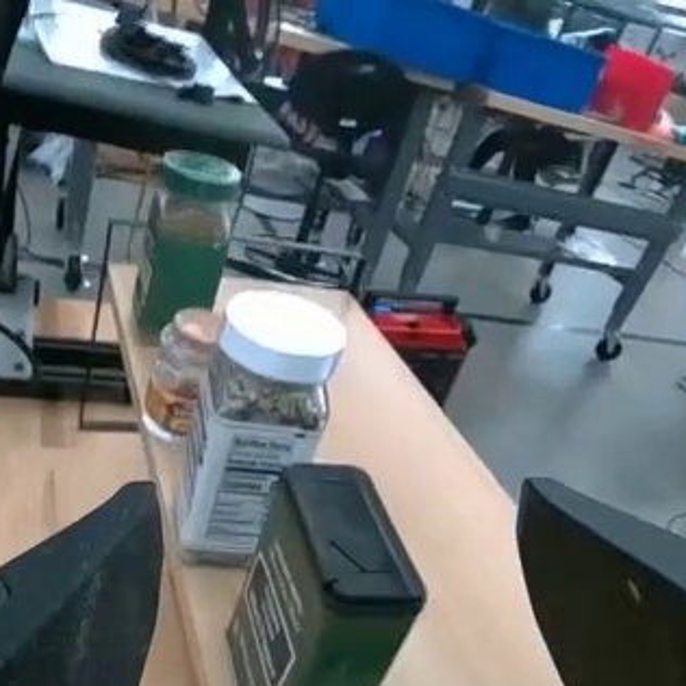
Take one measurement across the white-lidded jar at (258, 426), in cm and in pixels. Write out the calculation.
Physical size ≈ 10.9 cm
Opposite edges: (220, 560), (295, 297)
Apparent size = sqrt((295 - 220)^2 + (560 - 297)^2) = 273 px
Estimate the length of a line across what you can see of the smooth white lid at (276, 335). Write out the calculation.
Physical size ≈ 4.1 cm
Opposite edges: (227, 323), (341, 351)
Apparent size = sqrt((341 - 227)^2 + (351 - 323)^2) = 117 px
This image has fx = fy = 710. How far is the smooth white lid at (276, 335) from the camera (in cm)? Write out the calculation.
Depth = focal length * physical size / apparent size = 710 * 4.1 / 117 = 24.9 cm
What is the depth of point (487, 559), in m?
0.345
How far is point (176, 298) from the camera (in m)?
0.409
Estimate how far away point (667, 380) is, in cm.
337.1
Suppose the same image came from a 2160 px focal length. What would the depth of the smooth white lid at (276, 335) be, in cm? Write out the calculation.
Depth = focal length * physical size / apparent size = 2160 * 4.1 / 117 = 75.7 cm
